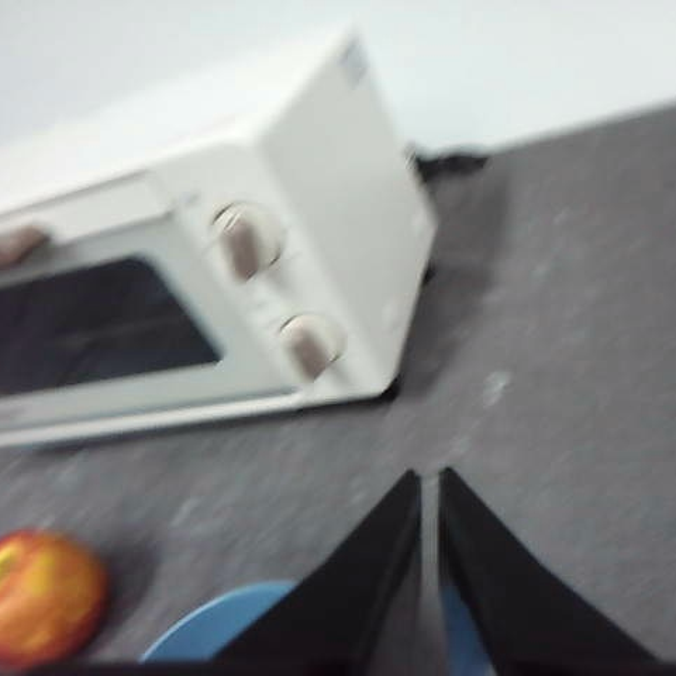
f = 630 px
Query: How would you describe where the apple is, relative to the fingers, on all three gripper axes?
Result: From the current fingertip position, the apple is reached by moving 202 mm left, 168 mm down and 157 mm forward.
